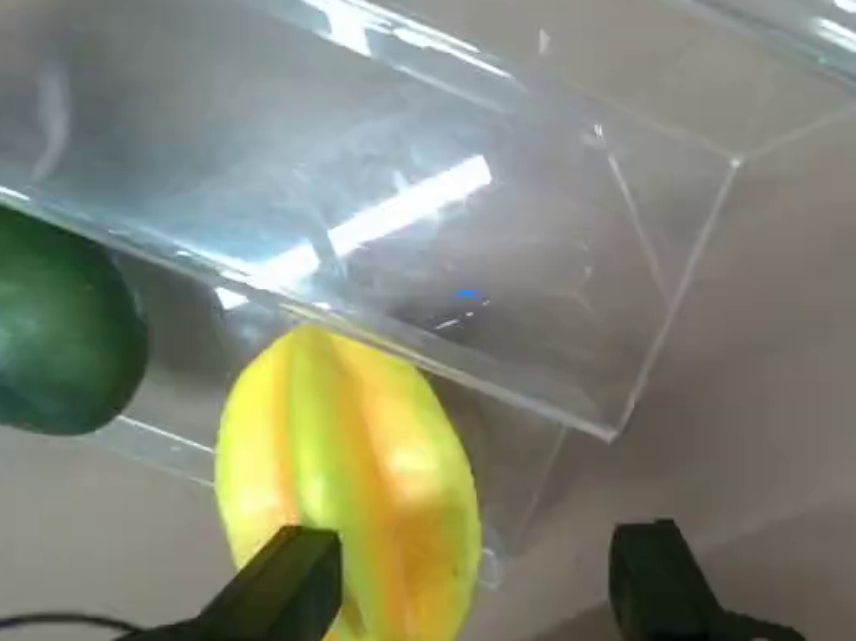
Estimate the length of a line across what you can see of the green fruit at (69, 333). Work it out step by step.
Actual size ≈ 5.8 cm
Edges: (69, 234), (69, 434)
Size in the image = 434 - 234 = 200 px
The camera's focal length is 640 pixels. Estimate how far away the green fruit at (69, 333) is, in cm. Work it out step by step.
Distance from the camera = focal length × actual size / size in the image = 640 × 5.8 / 200 = 18.6 cm
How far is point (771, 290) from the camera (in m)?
0.254
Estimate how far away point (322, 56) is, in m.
0.235
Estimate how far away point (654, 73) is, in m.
0.241
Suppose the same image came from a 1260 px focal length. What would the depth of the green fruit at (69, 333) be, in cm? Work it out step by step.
Distance from the camera = focal length × actual size / size in the image = 1260 × 5.8 / 200 = 36.5 cm
